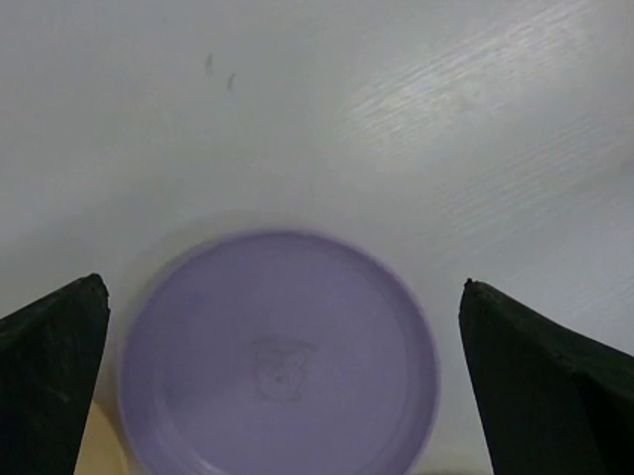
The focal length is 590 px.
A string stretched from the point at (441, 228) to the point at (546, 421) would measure 11.3 inches.
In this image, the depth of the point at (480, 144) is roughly 14.7 inches.
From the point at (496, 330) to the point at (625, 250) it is 12.4 inches.
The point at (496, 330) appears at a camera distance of 4.7 inches.
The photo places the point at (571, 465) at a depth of 3.5 inches.
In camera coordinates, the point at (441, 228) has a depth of 14.9 inches.
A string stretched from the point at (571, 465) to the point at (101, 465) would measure 13.9 inches.
